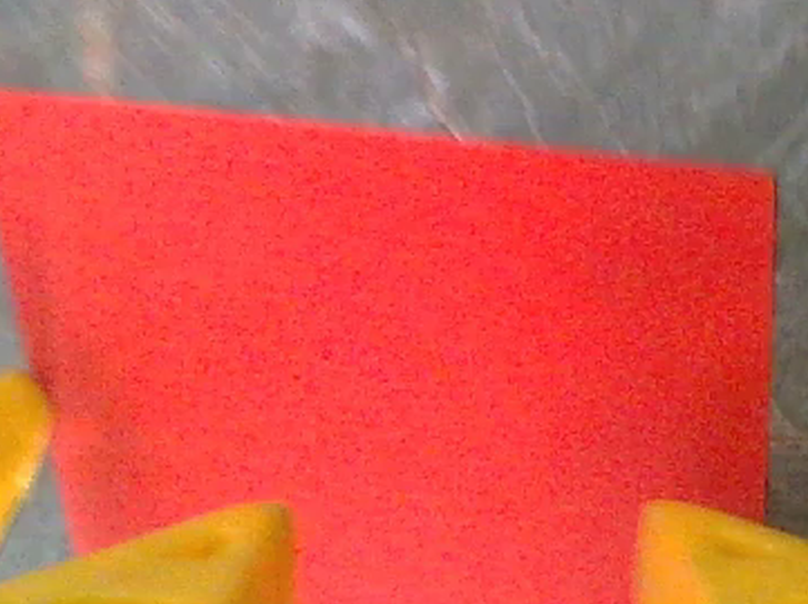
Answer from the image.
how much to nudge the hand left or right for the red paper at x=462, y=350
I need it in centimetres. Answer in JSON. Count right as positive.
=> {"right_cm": -0.1}
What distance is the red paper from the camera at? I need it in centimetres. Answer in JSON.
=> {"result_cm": 11.7}
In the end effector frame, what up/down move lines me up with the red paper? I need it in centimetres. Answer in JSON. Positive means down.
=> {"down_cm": -0.5}
